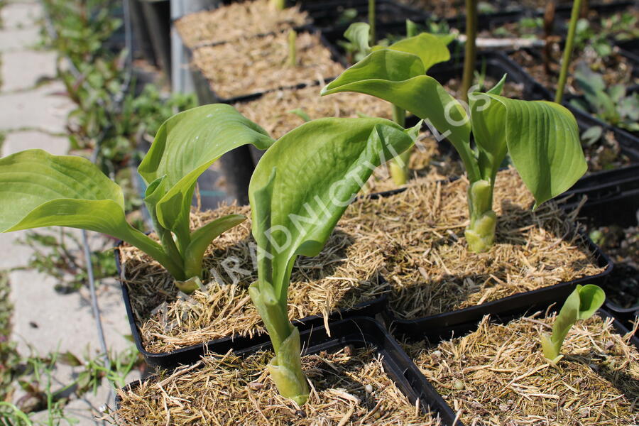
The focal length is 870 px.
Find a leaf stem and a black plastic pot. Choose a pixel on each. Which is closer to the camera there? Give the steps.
Leaf stem: at (402, 157), depth ≈ 45.0 cm
Black plastic pot: at (231, 340), depth ≈ 34.8 cm
Depths: 34.8 < 45.0
Closer to the camera: black plastic pot
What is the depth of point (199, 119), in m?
0.358
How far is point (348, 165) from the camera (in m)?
0.310
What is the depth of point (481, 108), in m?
0.355
